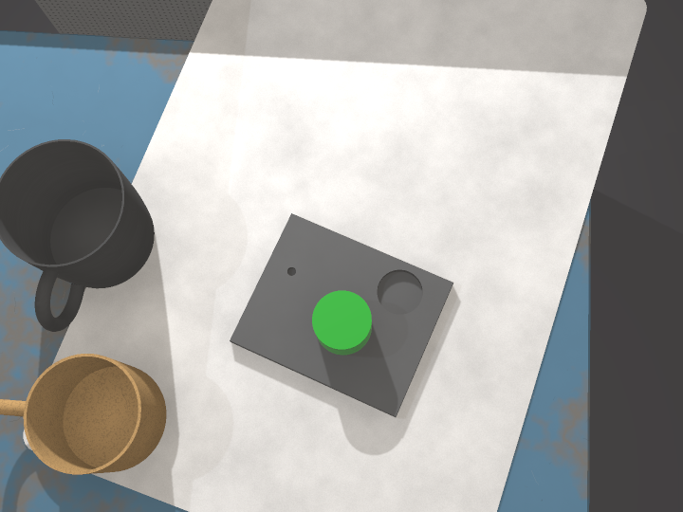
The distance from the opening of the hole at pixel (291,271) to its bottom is 0.4 centimeters.
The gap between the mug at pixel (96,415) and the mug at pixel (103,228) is 2.5 centimeters.
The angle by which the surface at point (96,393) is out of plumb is 90°.
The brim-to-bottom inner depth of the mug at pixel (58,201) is 8.7 centimeters.
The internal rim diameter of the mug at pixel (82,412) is 7.4 centimeters.
